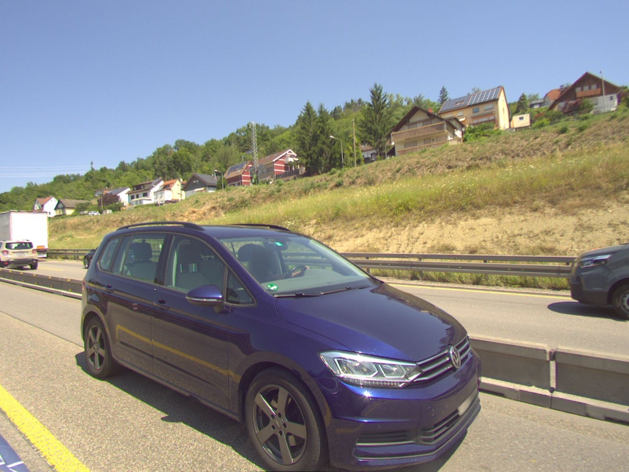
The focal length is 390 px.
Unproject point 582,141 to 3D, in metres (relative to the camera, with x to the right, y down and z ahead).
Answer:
(20.43, -7.06, 31.13)

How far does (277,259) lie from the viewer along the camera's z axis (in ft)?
14.8

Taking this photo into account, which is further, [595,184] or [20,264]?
[20,264]

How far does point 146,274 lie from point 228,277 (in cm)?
95

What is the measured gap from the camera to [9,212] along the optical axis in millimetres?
29491

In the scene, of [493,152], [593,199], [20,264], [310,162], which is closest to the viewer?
[593,199]

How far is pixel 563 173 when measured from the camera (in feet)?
58.3

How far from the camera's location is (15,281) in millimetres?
13899

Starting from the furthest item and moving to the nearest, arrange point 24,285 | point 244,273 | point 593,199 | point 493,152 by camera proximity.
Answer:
point 493,152, point 593,199, point 24,285, point 244,273

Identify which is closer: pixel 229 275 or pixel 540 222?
pixel 229 275

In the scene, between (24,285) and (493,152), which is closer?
(24,285)

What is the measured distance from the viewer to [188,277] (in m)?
5.70

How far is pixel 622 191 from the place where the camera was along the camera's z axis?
15.5 m

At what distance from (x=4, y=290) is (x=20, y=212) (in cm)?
2101

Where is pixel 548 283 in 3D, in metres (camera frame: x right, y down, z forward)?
(6.28, 1.25, 10.94)

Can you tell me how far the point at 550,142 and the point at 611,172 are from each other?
18.6 meters

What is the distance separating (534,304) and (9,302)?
40.8 feet

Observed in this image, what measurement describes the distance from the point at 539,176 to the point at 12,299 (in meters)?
20.4

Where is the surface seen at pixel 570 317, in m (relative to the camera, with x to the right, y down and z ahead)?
(4.57, 1.41, 7.28)

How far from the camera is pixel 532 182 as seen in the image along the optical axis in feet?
59.1

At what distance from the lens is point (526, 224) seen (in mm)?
16112

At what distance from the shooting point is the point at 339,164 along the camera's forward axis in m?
65.8

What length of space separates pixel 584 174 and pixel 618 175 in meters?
1.50
